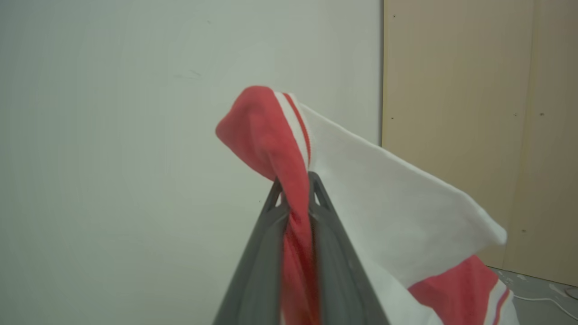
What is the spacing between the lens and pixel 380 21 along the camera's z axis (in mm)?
761

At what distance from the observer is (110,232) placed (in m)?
0.349

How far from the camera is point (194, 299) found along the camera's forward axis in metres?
0.467

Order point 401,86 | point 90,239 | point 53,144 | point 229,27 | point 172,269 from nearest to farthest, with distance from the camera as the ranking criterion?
point 53,144, point 90,239, point 172,269, point 229,27, point 401,86

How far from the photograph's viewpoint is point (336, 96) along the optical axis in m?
0.673

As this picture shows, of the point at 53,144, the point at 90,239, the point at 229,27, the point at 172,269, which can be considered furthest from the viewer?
the point at 229,27

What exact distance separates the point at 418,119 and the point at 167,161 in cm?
73.5

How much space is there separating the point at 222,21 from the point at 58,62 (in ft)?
1.005

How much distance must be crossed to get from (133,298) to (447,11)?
1.075m

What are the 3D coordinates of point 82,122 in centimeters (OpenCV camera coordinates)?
(-31.1, -7.4, 31.4)

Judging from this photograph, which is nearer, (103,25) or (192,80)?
(103,25)

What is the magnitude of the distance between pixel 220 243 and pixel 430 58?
809 mm

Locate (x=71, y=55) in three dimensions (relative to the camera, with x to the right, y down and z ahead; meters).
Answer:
(-0.315, -0.168, 0.296)

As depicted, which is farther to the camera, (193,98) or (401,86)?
(401,86)

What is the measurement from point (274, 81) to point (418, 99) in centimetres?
47.1

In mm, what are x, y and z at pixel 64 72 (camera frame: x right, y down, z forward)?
(-321, -141, 292)

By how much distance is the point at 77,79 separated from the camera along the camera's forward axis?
30.5cm

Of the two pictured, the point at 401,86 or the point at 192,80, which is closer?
the point at 192,80

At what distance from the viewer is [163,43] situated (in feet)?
1.275

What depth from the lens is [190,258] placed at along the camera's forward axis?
45.9 cm

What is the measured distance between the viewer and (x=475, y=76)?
649mm

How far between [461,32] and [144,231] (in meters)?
0.975

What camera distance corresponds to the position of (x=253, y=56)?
531 millimetres
